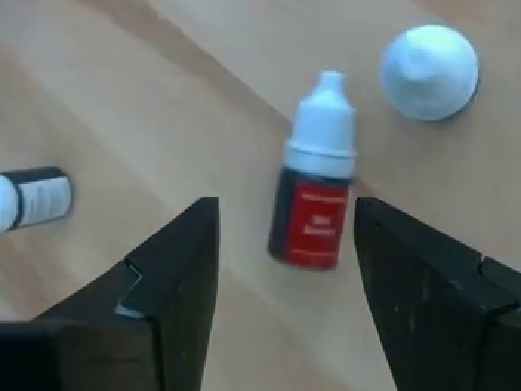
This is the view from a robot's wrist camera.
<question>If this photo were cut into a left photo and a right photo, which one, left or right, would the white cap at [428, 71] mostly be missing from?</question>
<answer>left</answer>
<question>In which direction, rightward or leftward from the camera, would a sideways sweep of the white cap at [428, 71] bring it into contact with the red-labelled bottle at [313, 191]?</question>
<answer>leftward</answer>
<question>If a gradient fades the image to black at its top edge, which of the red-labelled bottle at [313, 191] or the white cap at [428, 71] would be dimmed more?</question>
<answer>the white cap</answer>
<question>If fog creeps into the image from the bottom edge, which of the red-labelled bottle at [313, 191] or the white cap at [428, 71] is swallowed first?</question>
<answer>the red-labelled bottle</answer>
